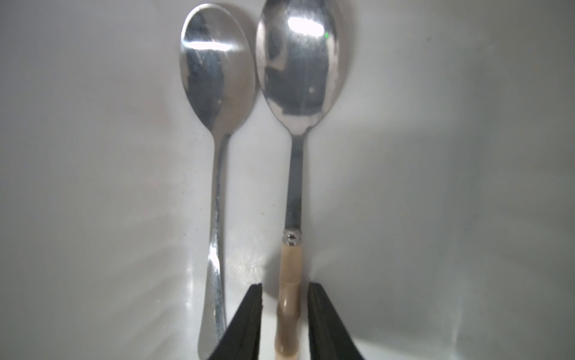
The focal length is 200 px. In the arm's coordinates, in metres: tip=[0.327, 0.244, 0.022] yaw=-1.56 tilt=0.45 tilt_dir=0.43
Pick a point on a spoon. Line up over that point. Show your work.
Spoon: at (216, 59)
Where the gripper would land: (286, 295)
Error right in the image ≈ -0.025 m
Error up in the image ≈ 0.095 m
Image right, in the arm's axes = (cos(yaw), sin(yaw)) = (cos(-1.56), sin(-1.56)) = (0.011, -1.000)
Image up, in the arm's axes = (-sin(yaw), cos(yaw)) = (1.000, 0.011)
Move = error right * image right + error up * image up = -0.025 * (0.011, -1.000) + 0.095 * (1.000, 0.011) = (0.095, 0.026) m
New position = tip + move = (0.327, 0.244) + (0.095, 0.026) = (0.422, 0.270) m
Distance to move = sqrt(0.095^2 + 0.026^2) = 0.098 m
Lined up to begin with (within 0.02 m)? 0.098 >= 0.02, so no
